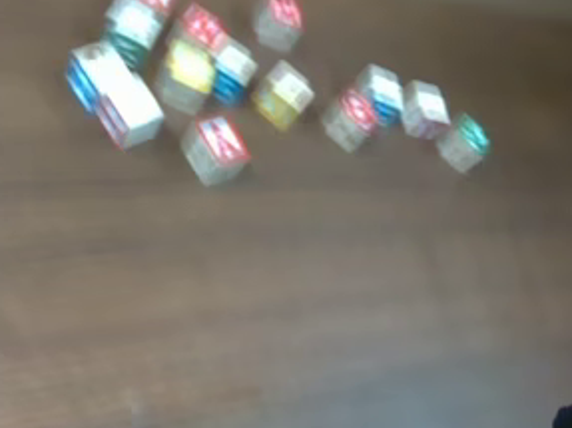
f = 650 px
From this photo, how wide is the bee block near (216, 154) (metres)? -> About 0.040 m.
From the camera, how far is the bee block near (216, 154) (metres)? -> About 0.452 m.
